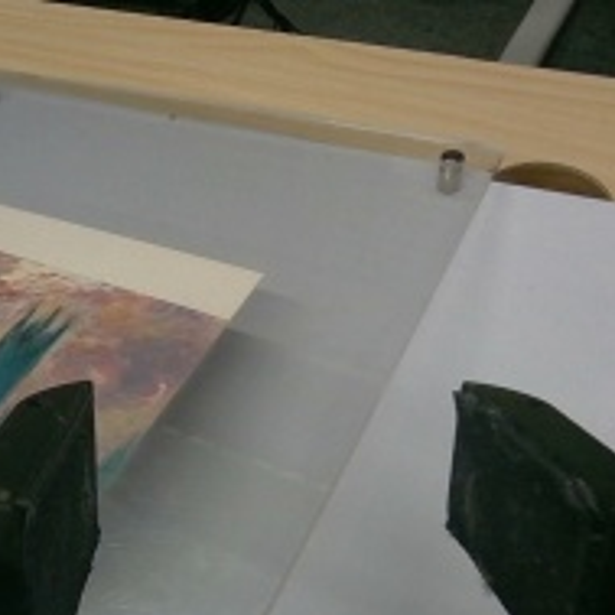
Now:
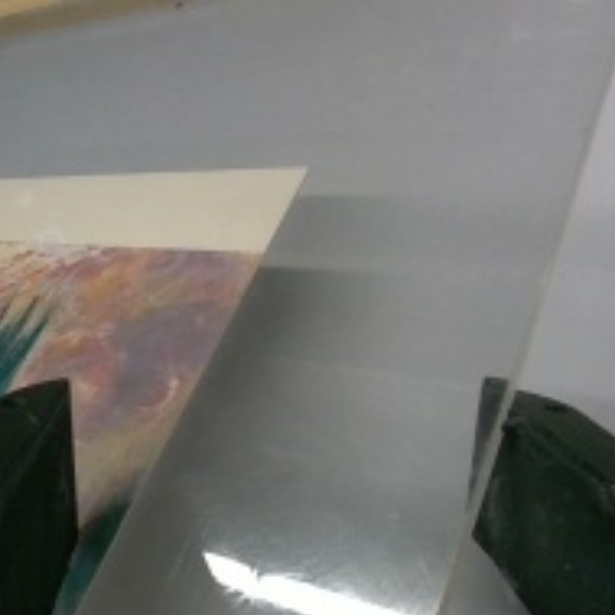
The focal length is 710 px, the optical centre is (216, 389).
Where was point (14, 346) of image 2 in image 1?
[41, 337]
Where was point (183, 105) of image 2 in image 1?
[167, 195]
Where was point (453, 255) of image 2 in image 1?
[337, 350]
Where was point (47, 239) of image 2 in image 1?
[68, 268]
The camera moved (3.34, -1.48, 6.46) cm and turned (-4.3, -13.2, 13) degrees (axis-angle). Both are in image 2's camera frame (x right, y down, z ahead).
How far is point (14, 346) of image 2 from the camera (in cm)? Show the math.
Match in image 1: (41, 337)
Lens distortion: small
Corrected for the turn = (41, 337) rotated by (4.3, 13.2, -13) degrees = (193, 307)
Shift in x = 193 - 14 = 179 px
Pixels from centre = 193 - 216 = -23 px
Depth = (focal length · move right - pixels from centre · move ahead) / shift = (710 · 3.34 - (-23) · 6.46) / 179 = (2371.4 - (-148.58)) / 179 = 2519.98 / 179 = 14.1 cm
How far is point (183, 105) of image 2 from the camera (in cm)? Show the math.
Match in image 1: (167, 195)
Lens distortion: small
Corrected for the turn = (167, 195) rotated by (4.3, 13.2, -13) degrees = (281, 134)
Shift in x = 281 - 183 = 98 px
Pixels from centre = 281 - 216 = 65 px
Depth = (focal length · move right - pixels from centre · move ahead) / shift = (710 · 3.34 - 65 · 6.46) / 98 = (2371.4 - 419.9) / 98 = 1951.5 / 98 = 19.9 cm
